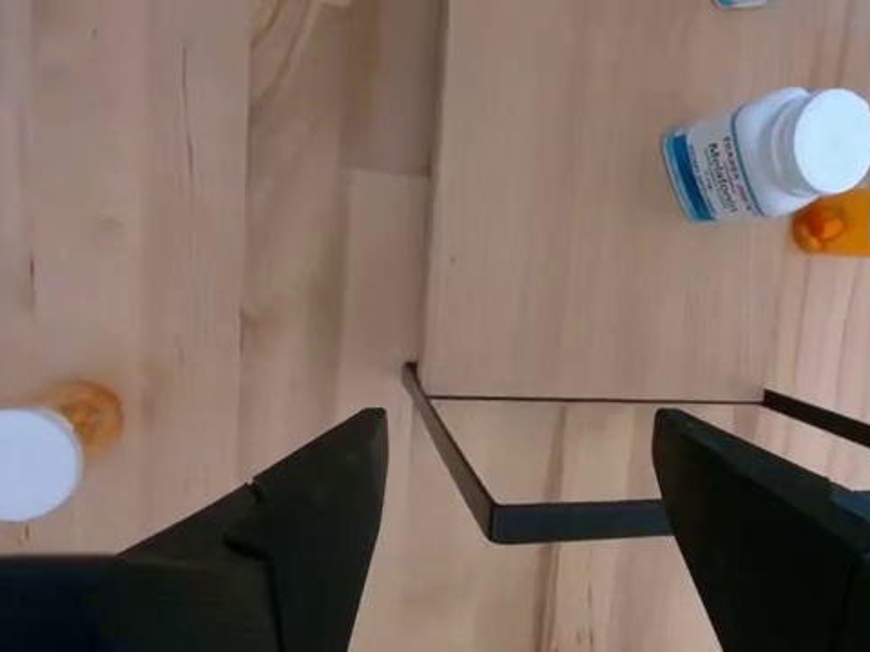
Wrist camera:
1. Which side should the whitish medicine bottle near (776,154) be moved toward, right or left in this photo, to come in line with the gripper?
left
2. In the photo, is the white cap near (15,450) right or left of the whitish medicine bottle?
left
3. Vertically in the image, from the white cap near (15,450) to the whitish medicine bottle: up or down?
up
